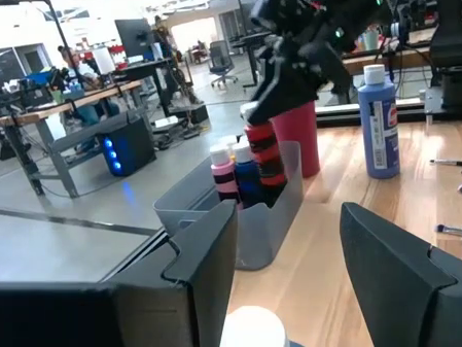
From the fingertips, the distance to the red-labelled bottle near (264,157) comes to 29 centimeters.
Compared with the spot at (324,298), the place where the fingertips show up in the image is higher.
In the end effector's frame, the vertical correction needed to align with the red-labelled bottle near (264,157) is 7 centimeters down.
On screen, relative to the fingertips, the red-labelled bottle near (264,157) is higher.
